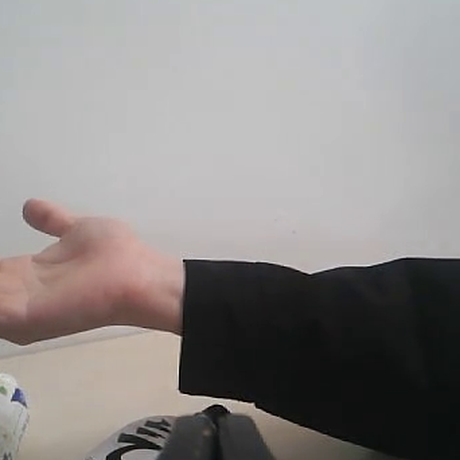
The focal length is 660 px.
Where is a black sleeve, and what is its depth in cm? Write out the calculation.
Position in the image: (459, 365)
Edges: (411, 260), (411, 457)
Size in pixels = 457 - 260 = 197 px
Physical size ~ 10.8 cm
Distance from the camera = focal length * physical size / size in pixels = 660 * 10.8 / 197 = 36.2 cm
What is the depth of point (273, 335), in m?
0.340
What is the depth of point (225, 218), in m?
0.648
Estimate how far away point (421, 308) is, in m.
0.343
